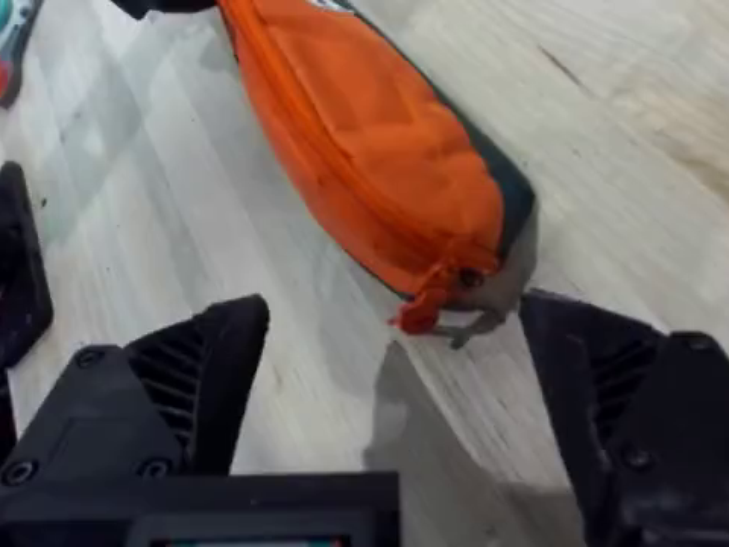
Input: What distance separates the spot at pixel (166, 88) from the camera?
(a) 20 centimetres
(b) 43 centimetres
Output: b
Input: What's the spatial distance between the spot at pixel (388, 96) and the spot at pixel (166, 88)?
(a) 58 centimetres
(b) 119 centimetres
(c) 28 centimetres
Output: c
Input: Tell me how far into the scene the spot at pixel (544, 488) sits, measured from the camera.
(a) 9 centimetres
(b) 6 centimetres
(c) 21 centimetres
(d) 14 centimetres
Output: c
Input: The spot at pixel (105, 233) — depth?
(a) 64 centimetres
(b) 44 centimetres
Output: b
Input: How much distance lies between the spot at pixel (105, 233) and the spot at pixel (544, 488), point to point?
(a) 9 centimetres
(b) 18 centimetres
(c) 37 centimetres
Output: c
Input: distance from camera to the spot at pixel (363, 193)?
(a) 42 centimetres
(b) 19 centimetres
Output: b
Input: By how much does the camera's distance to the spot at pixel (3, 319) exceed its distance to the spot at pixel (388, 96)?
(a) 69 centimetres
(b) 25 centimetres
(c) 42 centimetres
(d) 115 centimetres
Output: b
